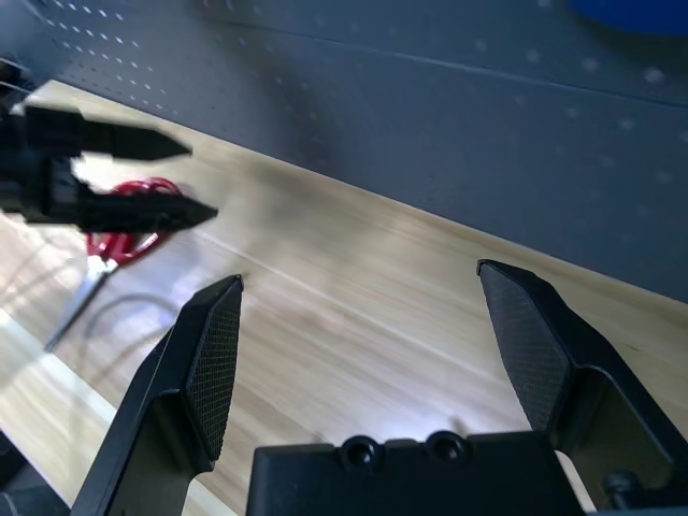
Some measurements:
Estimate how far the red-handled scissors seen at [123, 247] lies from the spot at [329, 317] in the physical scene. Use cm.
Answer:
18.1 cm.
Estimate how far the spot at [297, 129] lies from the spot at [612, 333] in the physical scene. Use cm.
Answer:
25.5 cm.
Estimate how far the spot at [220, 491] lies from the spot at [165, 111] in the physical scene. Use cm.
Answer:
35.4 cm.
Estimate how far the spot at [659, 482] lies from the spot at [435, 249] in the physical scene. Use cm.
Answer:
24.2 cm.
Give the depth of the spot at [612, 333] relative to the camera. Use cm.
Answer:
24.8 cm.
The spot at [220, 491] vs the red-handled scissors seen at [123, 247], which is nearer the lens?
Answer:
The spot at [220, 491].
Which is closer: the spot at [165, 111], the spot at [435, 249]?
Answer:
The spot at [435, 249].
